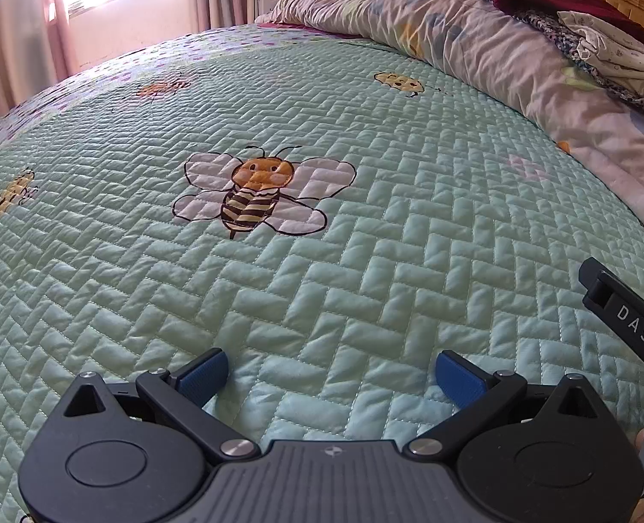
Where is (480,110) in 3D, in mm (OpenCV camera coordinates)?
(216, -212, 368)

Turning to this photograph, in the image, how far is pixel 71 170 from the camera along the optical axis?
0.888 ft

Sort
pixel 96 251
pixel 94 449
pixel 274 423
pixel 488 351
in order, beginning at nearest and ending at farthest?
1. pixel 94 449
2. pixel 274 423
3. pixel 488 351
4. pixel 96 251

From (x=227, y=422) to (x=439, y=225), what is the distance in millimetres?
171

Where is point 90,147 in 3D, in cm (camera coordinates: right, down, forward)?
(-29.5, -14.9, 30.8)

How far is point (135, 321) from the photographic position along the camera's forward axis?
0.498ft

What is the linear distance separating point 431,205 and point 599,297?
0.136 metres

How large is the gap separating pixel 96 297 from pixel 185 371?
110 mm

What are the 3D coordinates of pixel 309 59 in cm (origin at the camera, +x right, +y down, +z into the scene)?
(-2.6, -38.1, 51.4)

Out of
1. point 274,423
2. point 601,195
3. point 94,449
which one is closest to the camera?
point 94,449

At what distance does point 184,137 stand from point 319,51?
1.444ft

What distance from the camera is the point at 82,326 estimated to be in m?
0.147

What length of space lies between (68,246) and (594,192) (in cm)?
50.8

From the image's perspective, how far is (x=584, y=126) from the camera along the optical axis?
0.275 metres

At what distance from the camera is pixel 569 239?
0.638ft

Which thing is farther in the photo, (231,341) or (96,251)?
(96,251)

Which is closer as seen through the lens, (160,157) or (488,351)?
(488,351)

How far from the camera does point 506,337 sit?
0.477 feet

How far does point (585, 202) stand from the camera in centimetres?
23.5

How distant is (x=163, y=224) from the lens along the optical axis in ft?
0.669

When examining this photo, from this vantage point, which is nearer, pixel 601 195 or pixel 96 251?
pixel 96 251

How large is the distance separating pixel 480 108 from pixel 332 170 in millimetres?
295

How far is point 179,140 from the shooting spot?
0.949 feet
